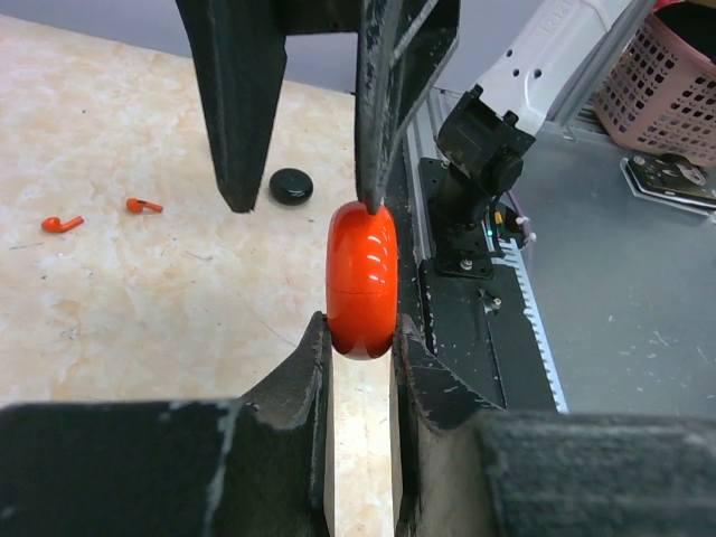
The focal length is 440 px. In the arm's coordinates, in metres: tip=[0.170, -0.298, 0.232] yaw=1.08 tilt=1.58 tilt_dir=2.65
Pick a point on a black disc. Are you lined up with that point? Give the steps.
Black disc: pixel (292, 185)
Where the gripper would land if lowered vertically: (366, 325)
Offset right in the image ≈ -0.051 m
Offset up in the image ≈ 0.298 m
Image right, in the arm's axes = (cos(yaw), sin(yaw)) = (cos(1.08), sin(1.08)) = (0.471, 0.882)
Image up, in the arm's axes = (-sin(yaw), cos(yaw)) = (-0.882, 0.471)
Move = offset right × image right + offset up × image up = -0.051 × (0.471, 0.882) + 0.298 × (-0.882, 0.471) = (-0.287, 0.095) m
Goal = tip + move = (0.170, -0.298) + (-0.287, 0.095) = (-0.117, -0.203) m
Length of the move = √((-0.287)² + 0.095²) = 0.302 m
Lined up (within 0.02 m)? 0.302 ≥ 0.02, so no
